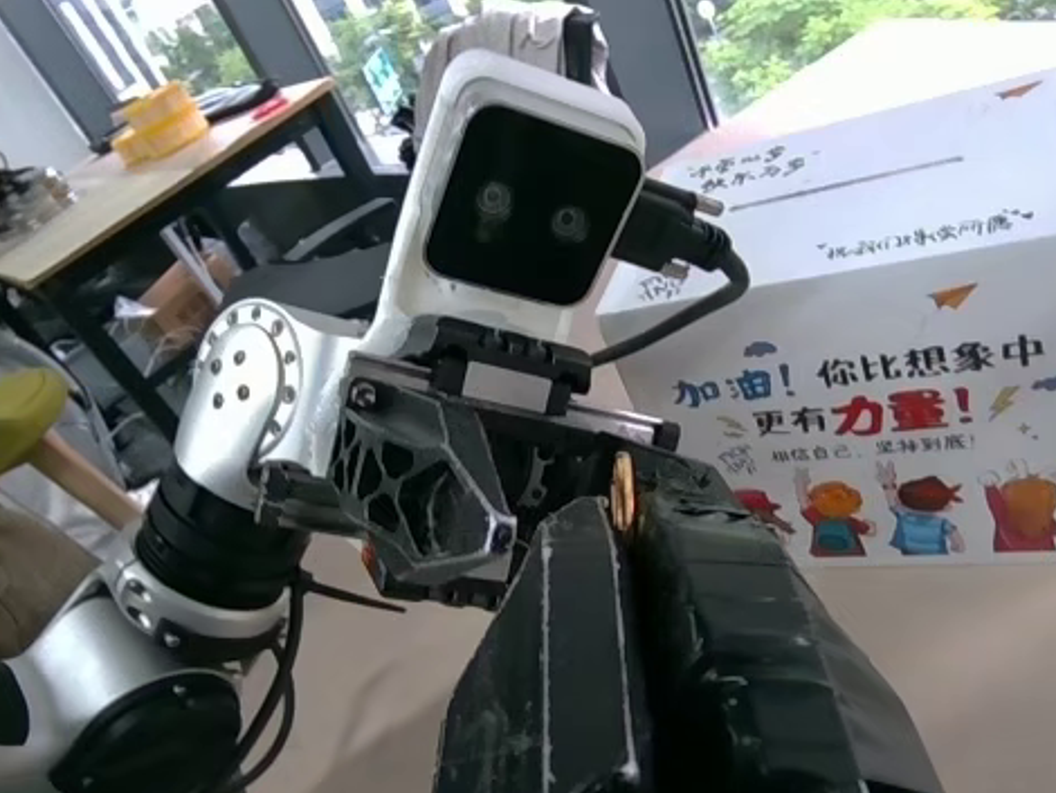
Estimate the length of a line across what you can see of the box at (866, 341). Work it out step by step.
Real size ~ 17.6 cm
Edge pixels: (862, 116), (871, 563)
Size in the image = sqrt((871 - 862)**2 + (563 - 116)**2) = 447 px
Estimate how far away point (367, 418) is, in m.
0.18
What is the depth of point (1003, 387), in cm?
28.4
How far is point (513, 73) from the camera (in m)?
0.18
